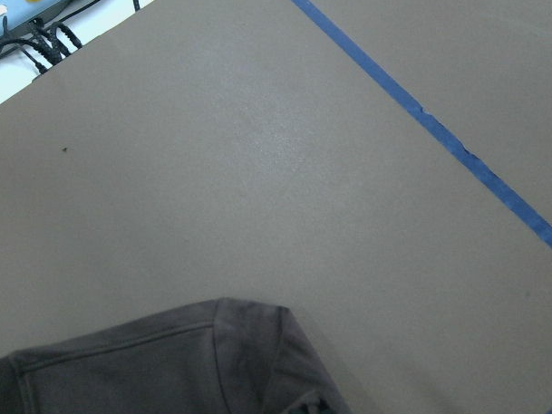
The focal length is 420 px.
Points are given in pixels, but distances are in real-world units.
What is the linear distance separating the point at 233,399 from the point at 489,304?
0.503ft

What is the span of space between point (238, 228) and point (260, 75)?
120mm

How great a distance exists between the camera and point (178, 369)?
9.67 inches

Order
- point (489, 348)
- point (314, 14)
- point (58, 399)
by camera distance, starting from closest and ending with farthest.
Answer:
point (489, 348) < point (58, 399) < point (314, 14)

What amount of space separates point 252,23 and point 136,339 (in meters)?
0.248

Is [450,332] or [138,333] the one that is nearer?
[450,332]

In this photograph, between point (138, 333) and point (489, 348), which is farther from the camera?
point (138, 333)

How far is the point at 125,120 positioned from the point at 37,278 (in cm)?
12.7

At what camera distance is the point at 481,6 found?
306 mm

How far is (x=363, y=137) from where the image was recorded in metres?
0.284

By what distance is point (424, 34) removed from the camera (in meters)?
0.306

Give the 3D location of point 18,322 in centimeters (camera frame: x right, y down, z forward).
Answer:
(-16.7, 7.5, 27.1)

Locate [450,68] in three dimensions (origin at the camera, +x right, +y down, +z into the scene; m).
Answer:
(0.122, -0.097, 0.293)

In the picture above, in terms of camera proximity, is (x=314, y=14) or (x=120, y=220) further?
(x=314, y=14)

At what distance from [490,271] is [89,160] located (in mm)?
278

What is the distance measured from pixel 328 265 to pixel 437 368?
81 millimetres

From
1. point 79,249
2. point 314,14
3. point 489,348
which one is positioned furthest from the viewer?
point 314,14

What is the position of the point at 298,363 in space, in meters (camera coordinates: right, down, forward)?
(0.012, 0.086, 0.230)

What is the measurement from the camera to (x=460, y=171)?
10.43 inches

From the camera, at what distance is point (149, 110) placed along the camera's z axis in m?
0.316

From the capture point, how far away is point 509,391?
0.218m

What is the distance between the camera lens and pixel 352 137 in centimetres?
28.5

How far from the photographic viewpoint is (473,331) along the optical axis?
0.231 m
